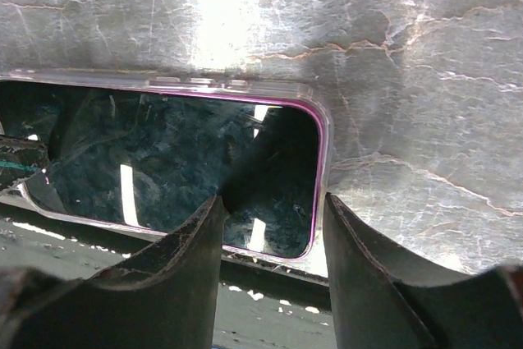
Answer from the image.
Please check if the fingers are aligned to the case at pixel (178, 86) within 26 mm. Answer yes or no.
No
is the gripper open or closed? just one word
open
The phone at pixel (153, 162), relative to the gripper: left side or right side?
Left
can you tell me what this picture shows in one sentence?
two black gripper fingers are at the end of a glossy dark phone-like object with a clear, pinkish rim, lying on a grey marbled surface.
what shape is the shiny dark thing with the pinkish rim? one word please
rectangular
